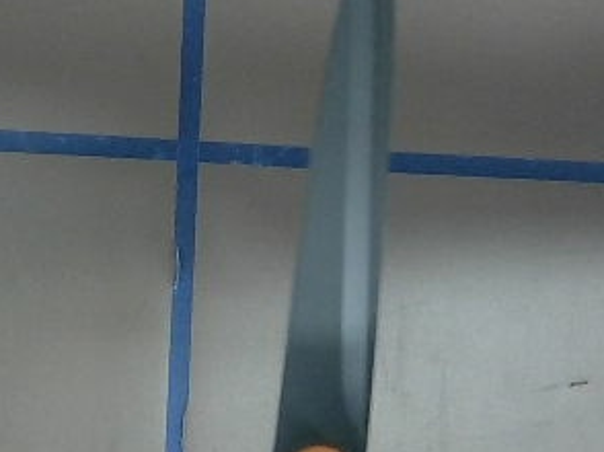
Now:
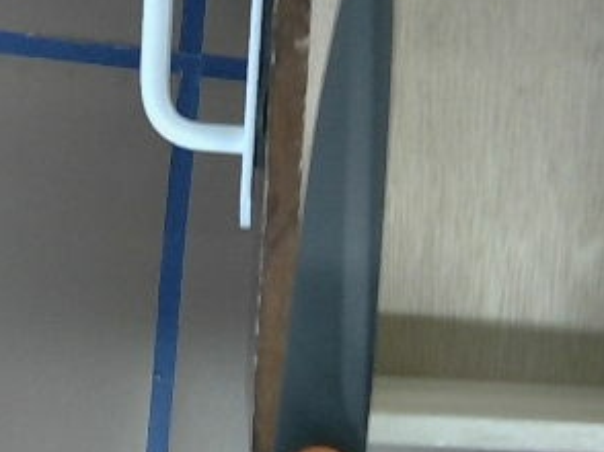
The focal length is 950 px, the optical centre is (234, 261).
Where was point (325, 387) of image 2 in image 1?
moved
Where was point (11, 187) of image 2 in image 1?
out of view
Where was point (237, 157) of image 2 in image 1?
out of view
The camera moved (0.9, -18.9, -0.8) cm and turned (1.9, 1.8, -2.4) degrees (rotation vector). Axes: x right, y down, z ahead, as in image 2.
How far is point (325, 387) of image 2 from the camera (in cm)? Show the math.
Match in image 1: it moved, so can't triangulate
Depth ~ 14.6 cm
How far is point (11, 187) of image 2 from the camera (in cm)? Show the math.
Match in image 1: out of view, so can't triangulate
Depth ~ 42.2 cm
